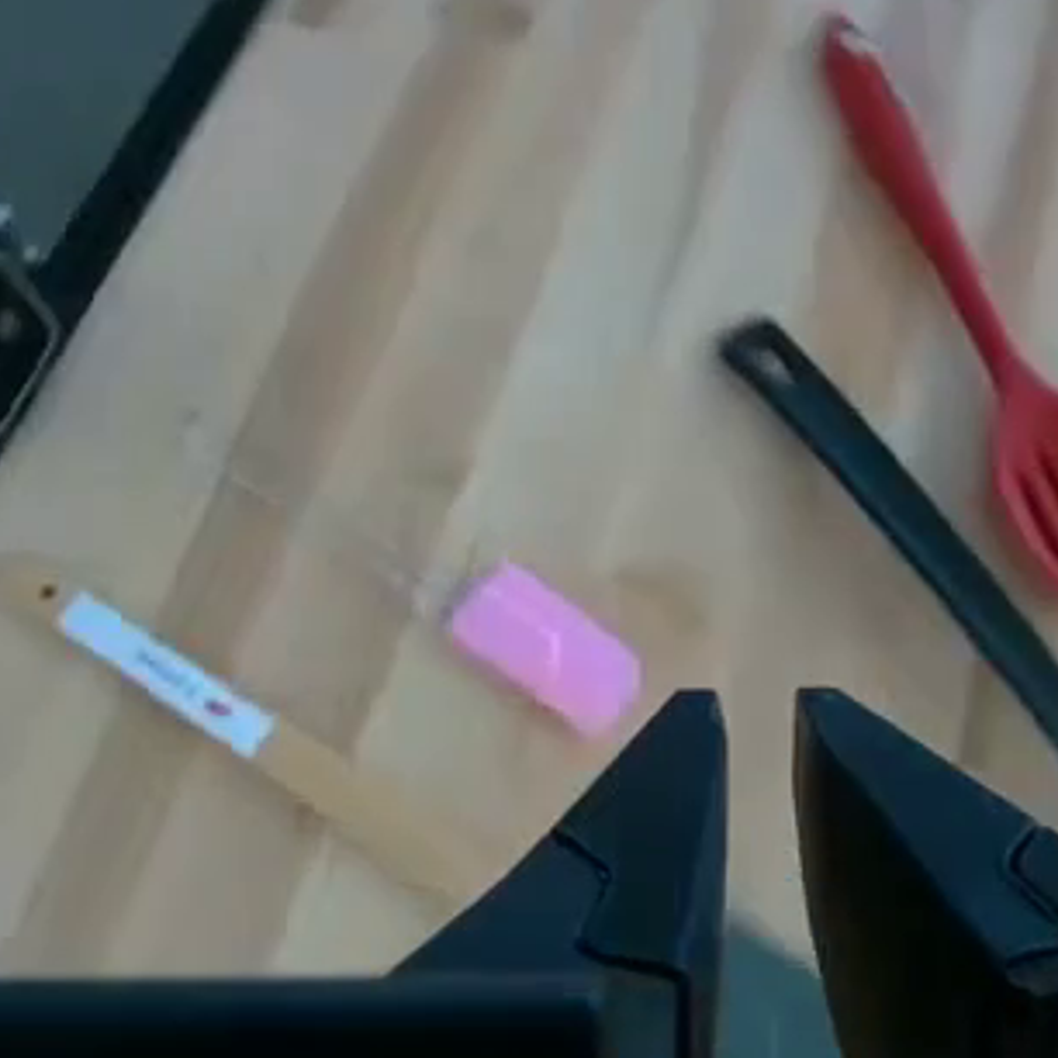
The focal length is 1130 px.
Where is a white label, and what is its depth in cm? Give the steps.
Pixel: (140, 655)
Opposite edges: (68, 610), (260, 738)
Size in the image = sqrt((260 - 68)**2 + (738 - 610)**2) = 231 px
Physical size ~ 7.0 cm
Depth = focal length * physical size / size in the image = 1130 * 7.0 / 231 = 34.2 cm
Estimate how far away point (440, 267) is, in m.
0.397
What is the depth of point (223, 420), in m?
0.364
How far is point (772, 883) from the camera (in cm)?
33.1
